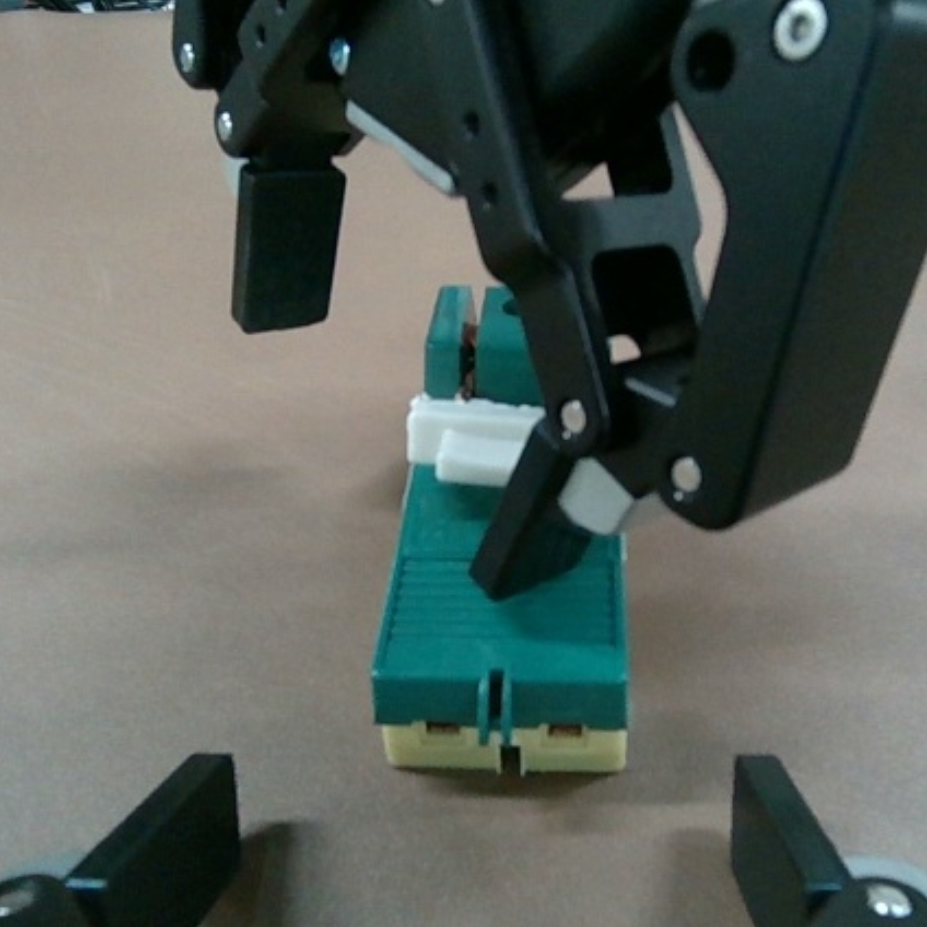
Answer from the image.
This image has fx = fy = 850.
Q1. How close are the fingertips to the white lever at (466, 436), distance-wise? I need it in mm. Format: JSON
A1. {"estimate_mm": 72}

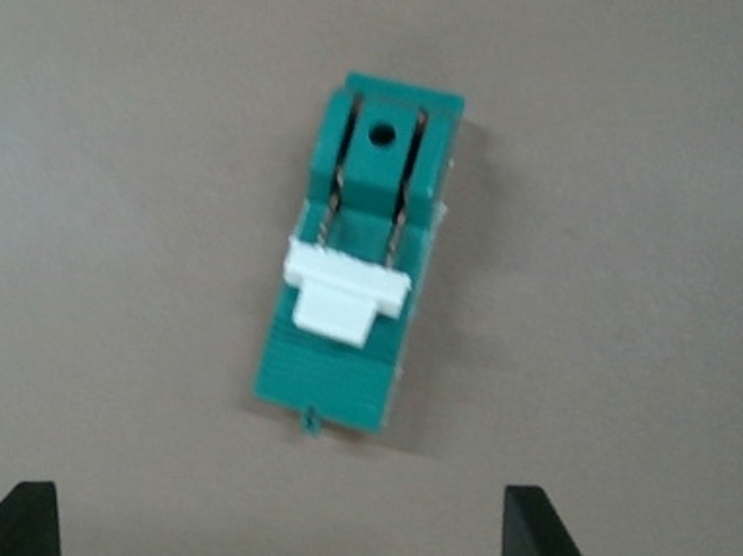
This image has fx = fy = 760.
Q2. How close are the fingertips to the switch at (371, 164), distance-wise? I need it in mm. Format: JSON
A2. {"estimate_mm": 117}

